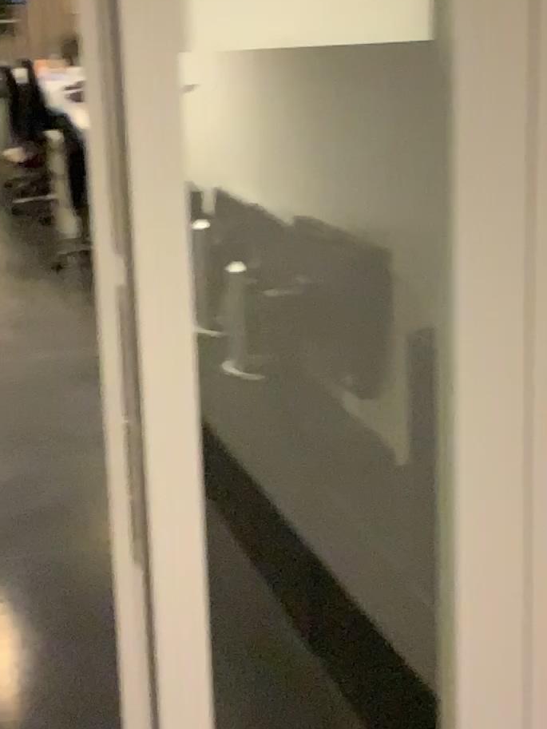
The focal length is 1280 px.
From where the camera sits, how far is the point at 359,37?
54.0 inches

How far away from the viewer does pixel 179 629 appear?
1.45 m

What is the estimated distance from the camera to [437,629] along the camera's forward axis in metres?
1.58

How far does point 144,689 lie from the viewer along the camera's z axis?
1.51 meters

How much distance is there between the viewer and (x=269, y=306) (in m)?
2.99

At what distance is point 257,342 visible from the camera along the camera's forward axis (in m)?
3.01

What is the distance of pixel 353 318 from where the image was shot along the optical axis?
9.13 ft

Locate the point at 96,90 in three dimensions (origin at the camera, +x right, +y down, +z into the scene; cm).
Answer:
(-18, -28, 131)

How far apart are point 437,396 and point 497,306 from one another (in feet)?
0.42

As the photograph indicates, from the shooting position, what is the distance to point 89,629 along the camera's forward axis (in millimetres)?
3125

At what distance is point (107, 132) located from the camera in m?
1.30

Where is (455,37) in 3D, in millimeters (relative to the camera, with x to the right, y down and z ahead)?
(203, -366, 1406)

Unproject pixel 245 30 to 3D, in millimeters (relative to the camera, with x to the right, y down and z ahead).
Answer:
(-30, -358, 1351)
